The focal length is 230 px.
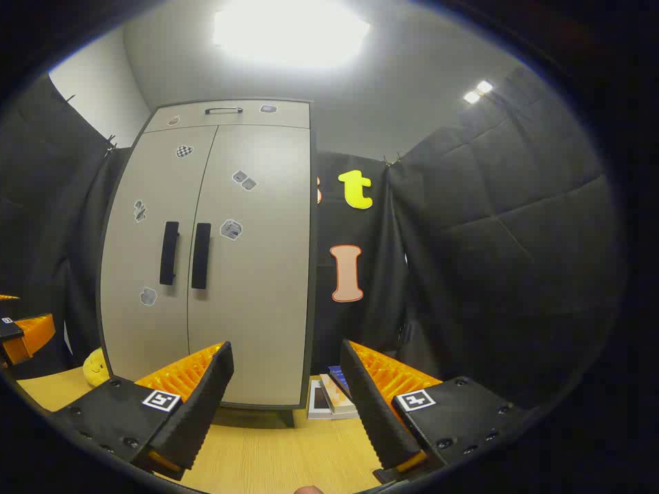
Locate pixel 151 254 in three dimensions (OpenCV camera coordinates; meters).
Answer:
(-0.373, 0.017, 0.354)

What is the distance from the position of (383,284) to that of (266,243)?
801mm

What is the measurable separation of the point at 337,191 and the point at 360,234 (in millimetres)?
287

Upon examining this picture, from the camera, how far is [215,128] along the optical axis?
1.474 feet

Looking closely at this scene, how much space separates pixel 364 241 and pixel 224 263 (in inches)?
32.65

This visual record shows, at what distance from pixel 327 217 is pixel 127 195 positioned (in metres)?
0.88

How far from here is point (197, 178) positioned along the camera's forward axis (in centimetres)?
41.2

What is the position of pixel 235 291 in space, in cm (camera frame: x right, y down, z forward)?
(-18.1, 9.9, 39.4)

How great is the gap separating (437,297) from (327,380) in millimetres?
615

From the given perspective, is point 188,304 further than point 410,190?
No

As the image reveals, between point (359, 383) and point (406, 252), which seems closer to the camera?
point (359, 383)

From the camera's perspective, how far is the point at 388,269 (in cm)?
109.3

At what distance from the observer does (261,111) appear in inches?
19.62

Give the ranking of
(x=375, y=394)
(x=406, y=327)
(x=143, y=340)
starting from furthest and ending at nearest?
1. (x=406, y=327)
2. (x=143, y=340)
3. (x=375, y=394)

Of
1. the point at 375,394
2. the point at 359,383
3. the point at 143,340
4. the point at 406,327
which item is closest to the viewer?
the point at 375,394

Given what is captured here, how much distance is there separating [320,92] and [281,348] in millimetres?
1736

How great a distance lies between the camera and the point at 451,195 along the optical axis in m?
0.81

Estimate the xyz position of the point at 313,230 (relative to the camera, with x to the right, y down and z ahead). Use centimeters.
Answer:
(-3.3, -3.8, 46.0)

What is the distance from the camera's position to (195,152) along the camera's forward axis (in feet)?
1.38

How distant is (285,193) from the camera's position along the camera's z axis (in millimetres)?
460

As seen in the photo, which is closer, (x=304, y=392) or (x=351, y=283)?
(x=304, y=392)

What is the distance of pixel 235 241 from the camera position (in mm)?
410

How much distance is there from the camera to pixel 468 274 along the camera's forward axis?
753 mm
